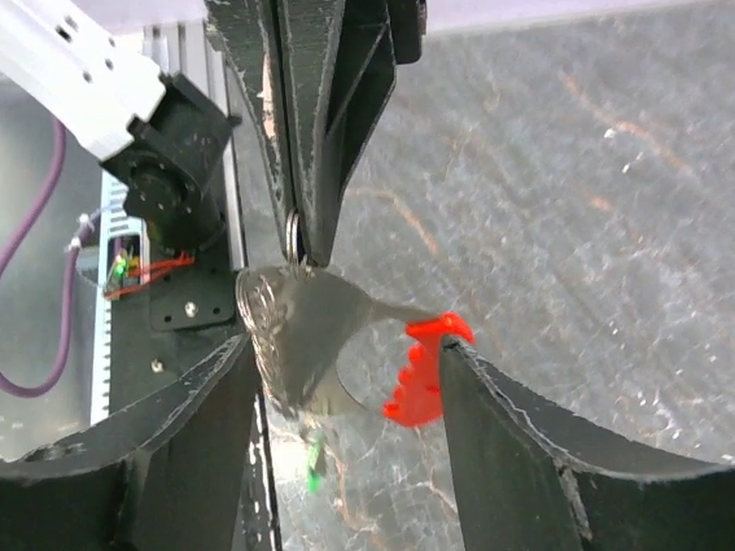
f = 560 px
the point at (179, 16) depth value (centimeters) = 65.8
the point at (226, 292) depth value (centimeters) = 46.7
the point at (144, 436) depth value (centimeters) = 8.0
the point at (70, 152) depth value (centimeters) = 55.7
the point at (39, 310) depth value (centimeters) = 46.4
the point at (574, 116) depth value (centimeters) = 59.4
